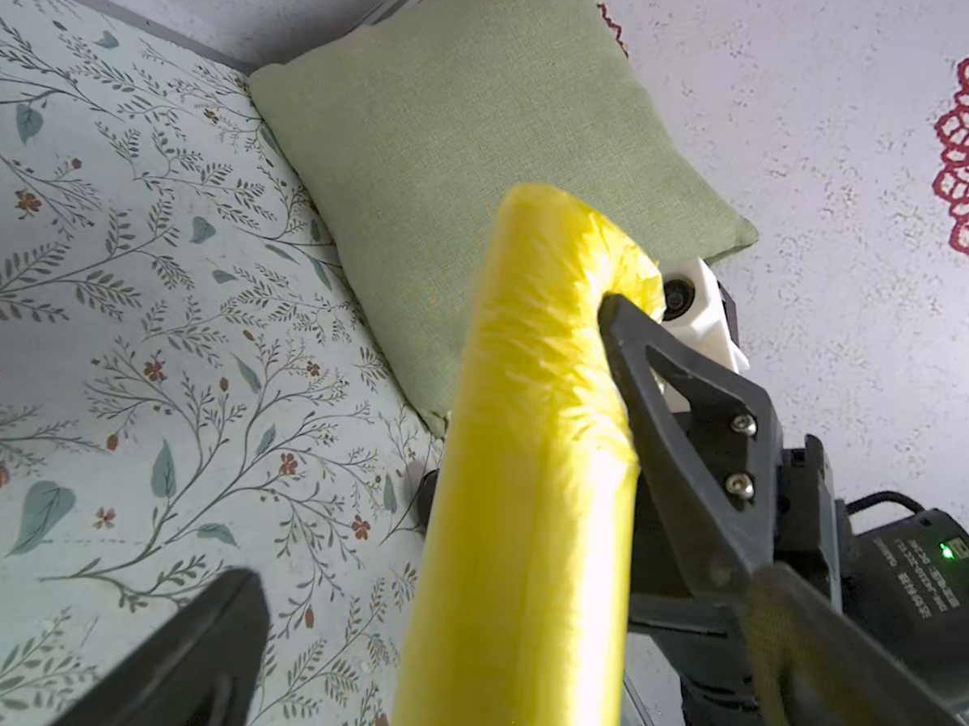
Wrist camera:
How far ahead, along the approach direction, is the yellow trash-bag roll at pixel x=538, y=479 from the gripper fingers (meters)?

0.016

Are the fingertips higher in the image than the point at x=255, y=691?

yes

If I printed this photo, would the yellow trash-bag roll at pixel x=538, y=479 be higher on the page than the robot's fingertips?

yes

